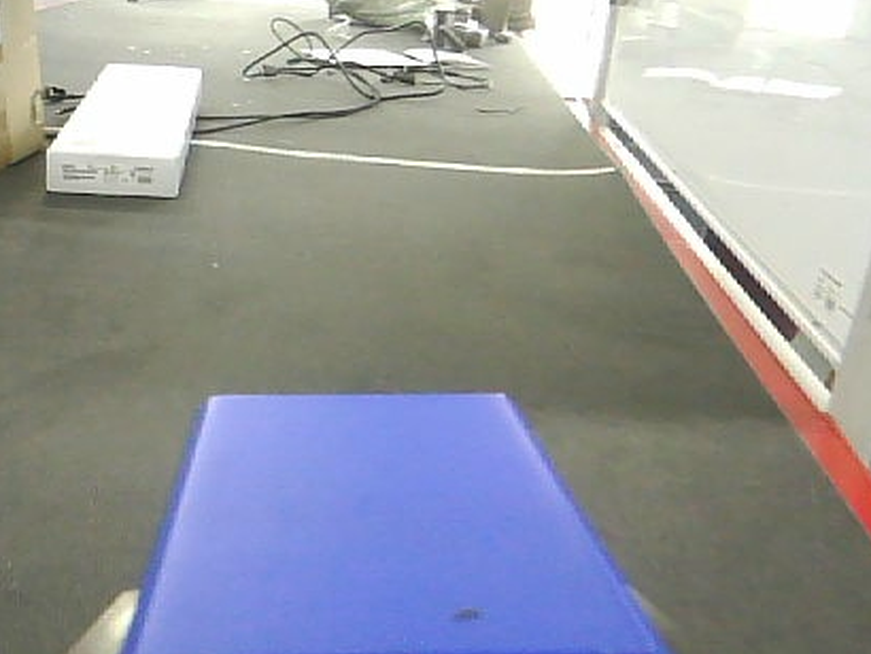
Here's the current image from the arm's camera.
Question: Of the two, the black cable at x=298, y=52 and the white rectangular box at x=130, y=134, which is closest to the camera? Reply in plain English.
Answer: The white rectangular box is closer.

